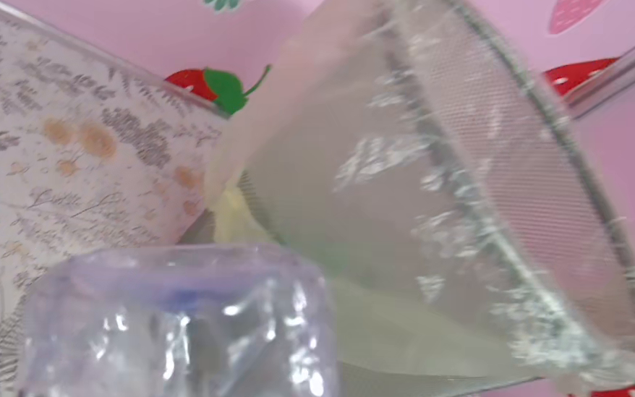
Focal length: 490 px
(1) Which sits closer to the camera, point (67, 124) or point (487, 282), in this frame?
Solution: point (487, 282)
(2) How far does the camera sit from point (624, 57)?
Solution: about 84.7 cm
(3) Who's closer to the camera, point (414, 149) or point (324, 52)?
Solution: point (414, 149)
